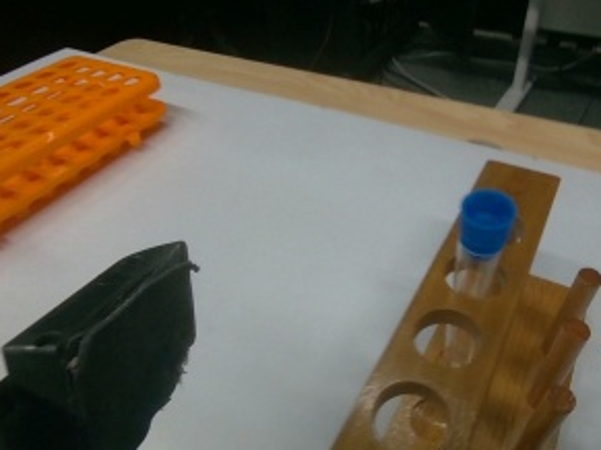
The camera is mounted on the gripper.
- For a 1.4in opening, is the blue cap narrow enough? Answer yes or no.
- Yes
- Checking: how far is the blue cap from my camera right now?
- 5.4in
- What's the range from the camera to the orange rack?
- 13.1in
